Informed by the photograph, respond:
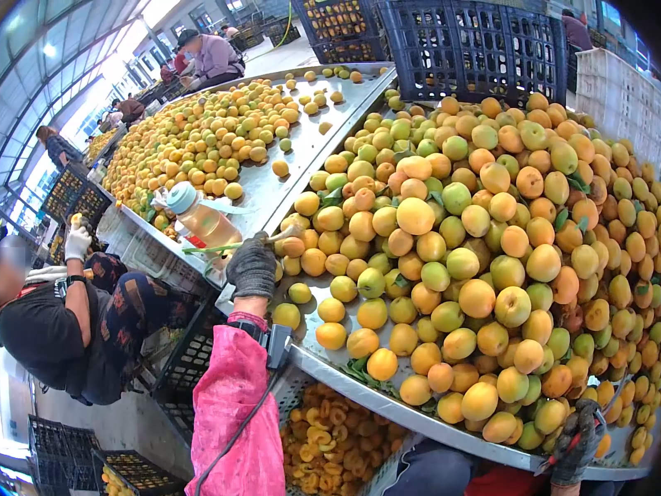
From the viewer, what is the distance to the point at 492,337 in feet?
0.858

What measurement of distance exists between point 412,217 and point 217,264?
0.447 metres

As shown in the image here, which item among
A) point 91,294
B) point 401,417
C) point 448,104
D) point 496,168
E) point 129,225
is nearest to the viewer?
point 401,417

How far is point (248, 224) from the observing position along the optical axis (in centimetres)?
60.5

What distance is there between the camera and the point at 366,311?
38.4cm

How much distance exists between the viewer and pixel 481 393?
24.1 cm

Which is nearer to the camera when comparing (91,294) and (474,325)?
(474,325)

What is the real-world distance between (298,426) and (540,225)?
73.9 centimetres

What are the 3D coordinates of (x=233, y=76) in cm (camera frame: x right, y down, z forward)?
(-80.4, -149.1, 170.2)

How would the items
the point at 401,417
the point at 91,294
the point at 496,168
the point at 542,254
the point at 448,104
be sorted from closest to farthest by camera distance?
the point at 542,254
the point at 401,417
the point at 496,168
the point at 448,104
the point at 91,294

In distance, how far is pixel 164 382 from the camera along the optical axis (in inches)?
23.47

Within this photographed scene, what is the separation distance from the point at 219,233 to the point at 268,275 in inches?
9.63

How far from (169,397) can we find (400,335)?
0.746m

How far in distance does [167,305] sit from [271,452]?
0.637 m

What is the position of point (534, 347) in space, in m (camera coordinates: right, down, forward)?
(0.247, 0.113, 0.214)

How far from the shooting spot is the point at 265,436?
227mm

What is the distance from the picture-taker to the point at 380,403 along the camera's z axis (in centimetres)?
29.8

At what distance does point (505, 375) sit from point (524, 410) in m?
0.142

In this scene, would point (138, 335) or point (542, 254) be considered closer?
point (542, 254)

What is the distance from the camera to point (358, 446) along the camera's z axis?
0.513m

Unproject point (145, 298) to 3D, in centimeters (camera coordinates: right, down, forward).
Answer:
(-55.0, 14.3, 60.0)

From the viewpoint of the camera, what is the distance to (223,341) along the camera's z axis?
0.288 meters

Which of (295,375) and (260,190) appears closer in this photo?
(295,375)
